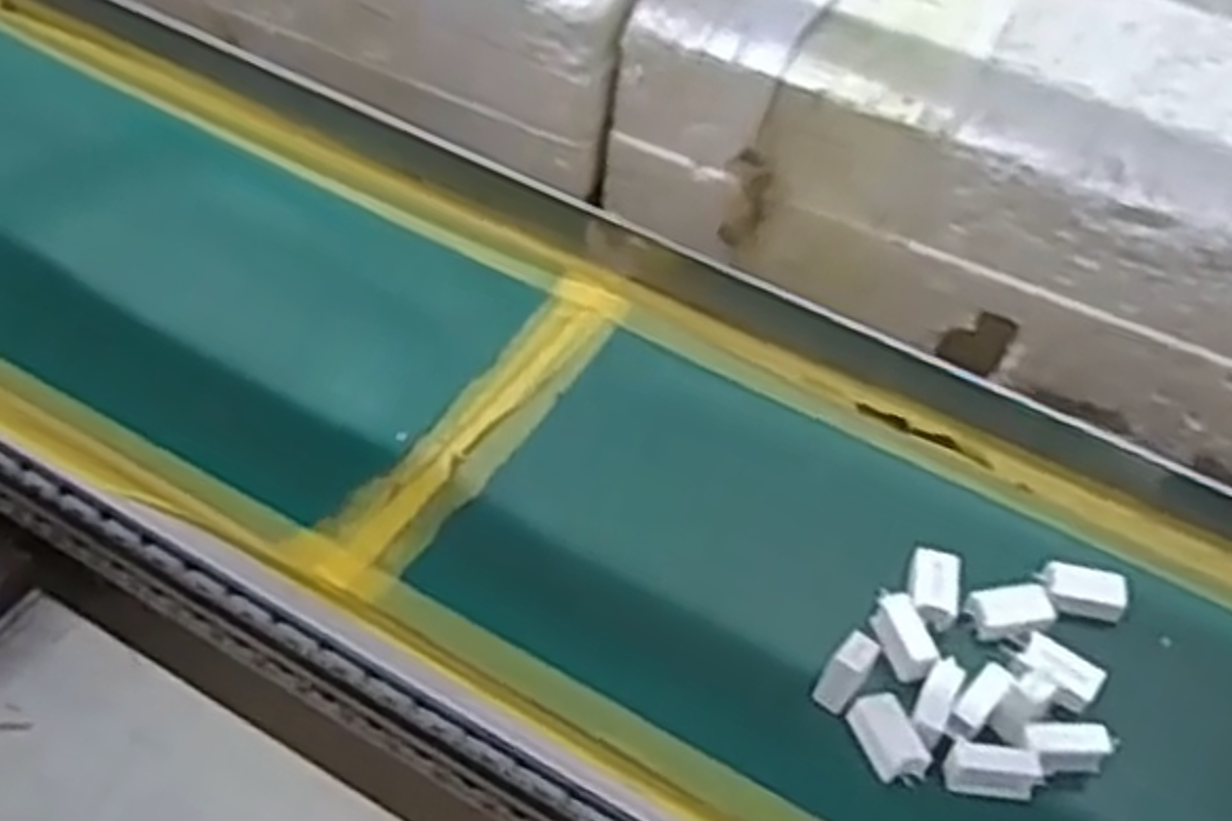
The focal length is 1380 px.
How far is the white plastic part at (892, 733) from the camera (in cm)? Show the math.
Edges: (860, 695), (916, 782)
True size ~ 3.1 cm
Size in pixels = sqrt((916 - 860)**2 + (782 - 695)**2) = 103 px
Distance = focal length * true size / size in pixels = 1380 * 3.1 / 103 = 41.5 cm
